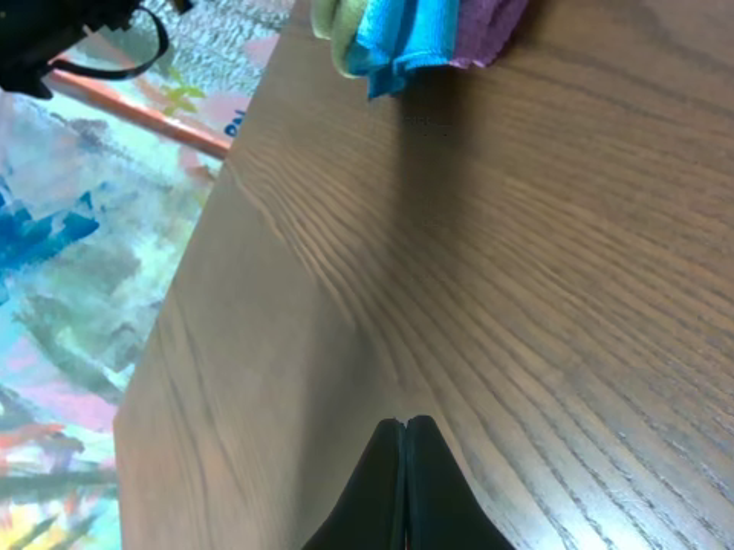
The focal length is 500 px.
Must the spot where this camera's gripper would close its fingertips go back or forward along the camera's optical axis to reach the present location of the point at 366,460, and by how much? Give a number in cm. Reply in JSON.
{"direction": "back", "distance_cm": 2.0}

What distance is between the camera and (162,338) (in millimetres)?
716

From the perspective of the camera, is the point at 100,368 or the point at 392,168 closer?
the point at 392,168

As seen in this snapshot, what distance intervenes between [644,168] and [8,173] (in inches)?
37.86

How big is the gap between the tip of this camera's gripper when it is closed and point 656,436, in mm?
139

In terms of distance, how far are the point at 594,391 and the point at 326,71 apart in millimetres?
431

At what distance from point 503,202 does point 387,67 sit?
0.136 metres

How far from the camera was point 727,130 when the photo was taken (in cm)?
18.9

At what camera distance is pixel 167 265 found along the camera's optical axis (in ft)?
3.342

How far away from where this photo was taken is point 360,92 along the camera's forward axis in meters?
0.446

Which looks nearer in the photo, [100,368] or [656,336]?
[656,336]

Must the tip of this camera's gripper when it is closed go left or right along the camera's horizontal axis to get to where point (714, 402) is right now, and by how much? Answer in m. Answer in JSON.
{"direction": "right", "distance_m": 0.119}

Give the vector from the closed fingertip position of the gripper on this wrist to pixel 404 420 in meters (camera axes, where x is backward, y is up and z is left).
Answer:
(-0.198, -0.052, -0.016)

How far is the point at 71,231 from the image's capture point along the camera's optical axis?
36.26 inches

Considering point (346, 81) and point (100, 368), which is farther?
point (100, 368)

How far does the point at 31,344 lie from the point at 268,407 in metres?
0.783

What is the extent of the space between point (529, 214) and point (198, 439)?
1.394 feet

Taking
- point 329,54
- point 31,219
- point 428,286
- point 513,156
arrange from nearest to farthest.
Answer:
point 513,156
point 428,286
point 329,54
point 31,219

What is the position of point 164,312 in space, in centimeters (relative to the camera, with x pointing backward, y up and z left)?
(-74.4, -5.5, 29.4)

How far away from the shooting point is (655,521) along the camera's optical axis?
0.175 metres

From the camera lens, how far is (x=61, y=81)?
83.9cm

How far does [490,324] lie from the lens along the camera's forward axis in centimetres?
26.0

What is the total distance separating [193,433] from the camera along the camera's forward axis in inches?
21.32

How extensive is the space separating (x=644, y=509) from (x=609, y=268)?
0.098 meters

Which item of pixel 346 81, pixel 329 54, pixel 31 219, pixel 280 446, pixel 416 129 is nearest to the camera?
pixel 416 129

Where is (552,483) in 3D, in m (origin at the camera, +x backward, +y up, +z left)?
(-0.210, -0.091, -0.081)

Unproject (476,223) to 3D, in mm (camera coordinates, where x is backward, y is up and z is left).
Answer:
(-287, 30, -64)
